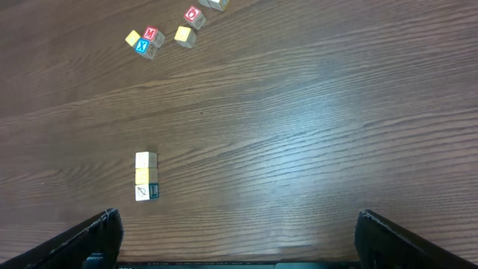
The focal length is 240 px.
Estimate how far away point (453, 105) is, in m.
0.358
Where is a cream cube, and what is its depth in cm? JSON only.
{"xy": [146, 158], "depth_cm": 47.1}
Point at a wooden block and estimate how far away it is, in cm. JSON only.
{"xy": [184, 37], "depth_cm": 49.4}
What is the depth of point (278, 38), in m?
0.462
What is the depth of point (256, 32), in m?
0.479
